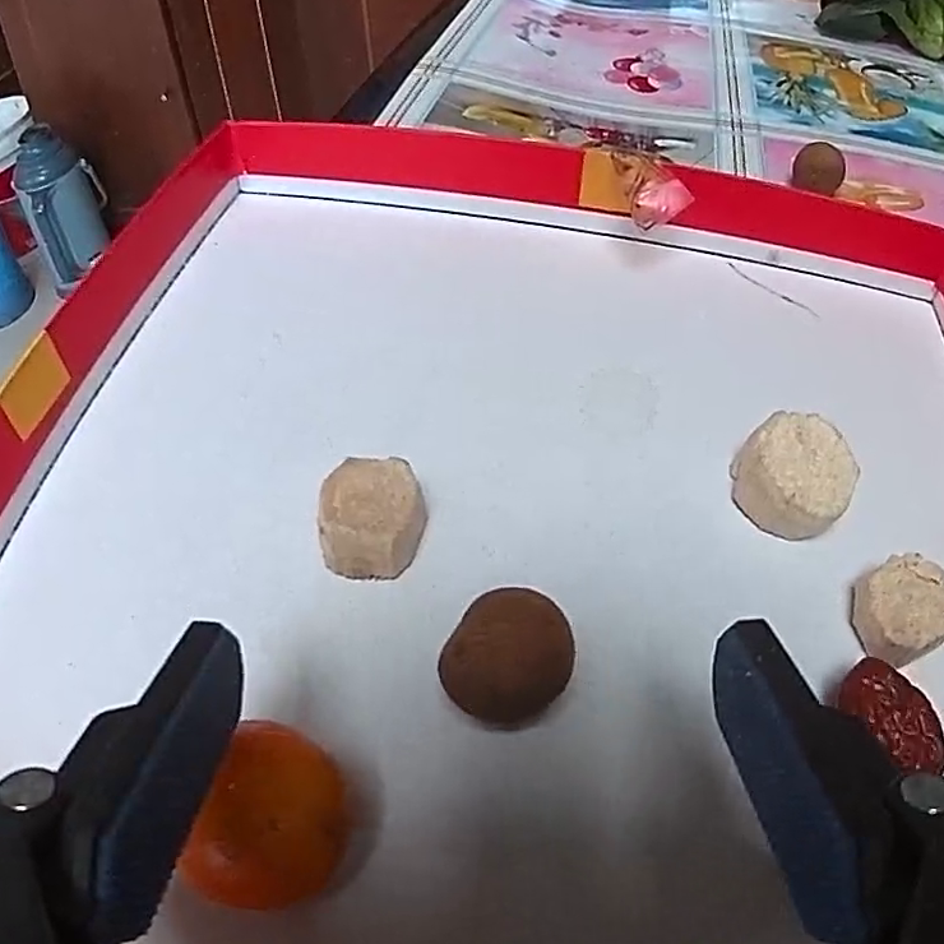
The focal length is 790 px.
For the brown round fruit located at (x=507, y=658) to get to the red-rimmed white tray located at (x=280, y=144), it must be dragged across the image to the left.
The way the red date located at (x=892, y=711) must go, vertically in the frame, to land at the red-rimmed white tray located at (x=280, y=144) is up.
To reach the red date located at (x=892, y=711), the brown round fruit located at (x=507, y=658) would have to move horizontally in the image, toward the right.
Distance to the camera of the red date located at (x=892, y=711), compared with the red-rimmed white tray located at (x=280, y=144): closer.
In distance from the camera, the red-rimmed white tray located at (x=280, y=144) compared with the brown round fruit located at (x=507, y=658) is farther.
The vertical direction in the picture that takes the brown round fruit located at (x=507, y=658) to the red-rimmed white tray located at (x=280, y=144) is up.
